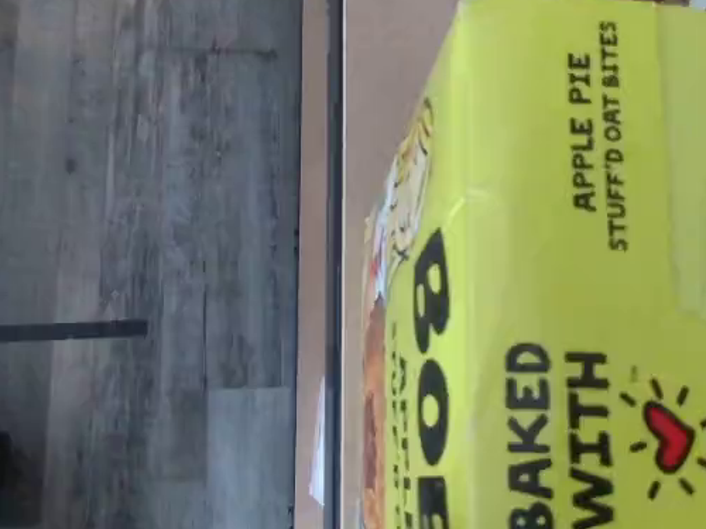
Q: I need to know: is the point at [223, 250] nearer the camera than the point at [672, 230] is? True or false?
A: false
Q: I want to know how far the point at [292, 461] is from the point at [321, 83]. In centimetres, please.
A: around 44.2 cm
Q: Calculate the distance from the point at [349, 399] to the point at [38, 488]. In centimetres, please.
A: around 78.0 cm
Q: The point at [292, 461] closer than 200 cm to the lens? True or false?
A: true
